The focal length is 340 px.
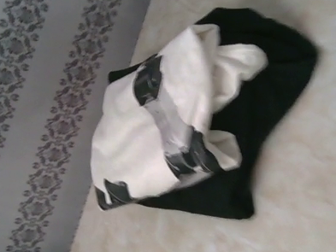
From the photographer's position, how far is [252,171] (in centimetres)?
39.4

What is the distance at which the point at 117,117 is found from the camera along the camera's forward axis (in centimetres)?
47.4

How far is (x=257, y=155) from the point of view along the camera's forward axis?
39.2 centimetres

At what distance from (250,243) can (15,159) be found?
49.7cm

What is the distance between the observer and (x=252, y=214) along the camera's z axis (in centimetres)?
37.8

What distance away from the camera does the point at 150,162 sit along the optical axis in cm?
40.2

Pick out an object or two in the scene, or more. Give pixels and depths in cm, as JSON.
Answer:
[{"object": "black t-shirt", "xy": [273, 89], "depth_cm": 39.0}, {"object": "white t-shirt", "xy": [162, 124], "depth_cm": 40.3}]

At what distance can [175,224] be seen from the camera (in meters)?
0.47

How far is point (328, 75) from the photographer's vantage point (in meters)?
0.36

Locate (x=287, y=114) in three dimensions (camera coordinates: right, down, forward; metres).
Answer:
(0.139, -0.013, 0.386)

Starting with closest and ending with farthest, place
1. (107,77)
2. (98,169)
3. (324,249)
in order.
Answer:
(324,249) → (98,169) → (107,77)

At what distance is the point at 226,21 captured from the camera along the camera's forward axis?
43.0 cm

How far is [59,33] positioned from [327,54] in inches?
20.26

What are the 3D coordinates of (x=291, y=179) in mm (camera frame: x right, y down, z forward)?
(135, 59, 356)

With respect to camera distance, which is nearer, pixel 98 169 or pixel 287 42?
pixel 287 42

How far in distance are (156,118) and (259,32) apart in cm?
16.2

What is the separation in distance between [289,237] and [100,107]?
1.728 feet

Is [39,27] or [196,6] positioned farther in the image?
[39,27]
